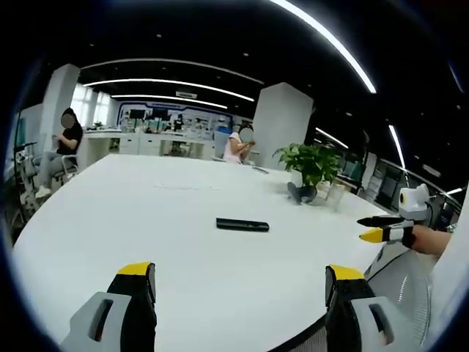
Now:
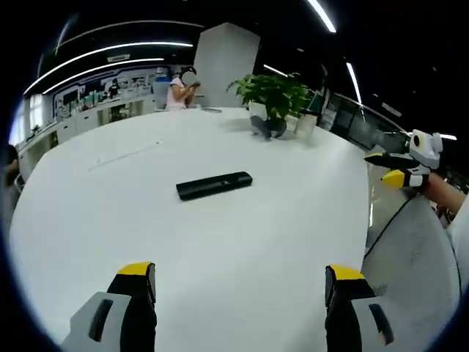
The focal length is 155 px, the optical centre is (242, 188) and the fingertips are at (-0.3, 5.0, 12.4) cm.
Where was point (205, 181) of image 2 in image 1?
[237, 221]
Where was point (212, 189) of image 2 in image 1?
[240, 227]
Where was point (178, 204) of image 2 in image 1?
[213, 230]
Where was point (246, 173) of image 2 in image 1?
[267, 224]
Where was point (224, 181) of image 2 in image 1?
[249, 224]
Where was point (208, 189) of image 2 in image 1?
[237, 226]
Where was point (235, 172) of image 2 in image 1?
[259, 221]
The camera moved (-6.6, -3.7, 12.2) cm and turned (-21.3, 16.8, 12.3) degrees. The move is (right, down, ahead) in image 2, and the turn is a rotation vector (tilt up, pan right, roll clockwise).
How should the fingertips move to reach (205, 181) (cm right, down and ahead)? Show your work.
In image 1: (237, 221)
Lens distortion: small
With the camera's turn undone = (237, 221) rotated by (21.3, -16.8, -12.3) degrees = (191, 168)
Disparity in x = 191 - 205 = -14 px
Pixels from centre = 191 - 242 = -51 px
Depth = (focal length · move right - pixels from centre · move ahead) / disparity = (155 · (-6.6) - (-51) · 12.2) / (-14) = (-1023 - (-622.2)) / (-14) = -400.8 / (-14) = 28.6 cm
Right of the camera = (x - centre x) · depth / focal length = (205 - 242) · 28.6 / 155 = -6.8 cm
Down from the camera = (y - centre y) · depth / focal length = (181 - 188) · 28.6 / 155 = -1.3 cm
Offset = (right, down, depth) - fingertips = (-6.8, -1.3, 28.6) - (-0.3, 5.0, 12.4) = (-6.5, -6.3, 16.2) cm
Between the fingers? no
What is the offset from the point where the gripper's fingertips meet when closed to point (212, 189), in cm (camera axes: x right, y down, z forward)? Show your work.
In image 1: (240, 227)
Lens distortion: small
With the camera's turn undone = (240, 227) rotated by (21.3, -16.8, -12.3) degrees = (196, 173)
Disparity in x = 196 - 212 = -16 px
Pixels from centre = 196 - 242 = -46 px
Depth = (focal length · move right - pixels from centre · move ahead) / disparity = (155 · (-6.6) - (-46) · 12.2) / (-16) = (-1023 - (-561.2)) / (-16) = -461.8 / (-16) = 28.9 cm
Right of the camera = (x - centre x) · depth / focal length = (212 - 242) · 28.9 / 155 = -5.6 cm
Down from the camera = (y - centre y) · depth / focal length = (189 - 188) · 28.9 / 155 = 0.2 cm
Offset = (right, down, depth) - fingertips = (-5.6, 0.2, 28.9) - (-0.3, 5.0, 12.4) = (-5.3, -4.8, 16.5) cm
Between the fingers? no
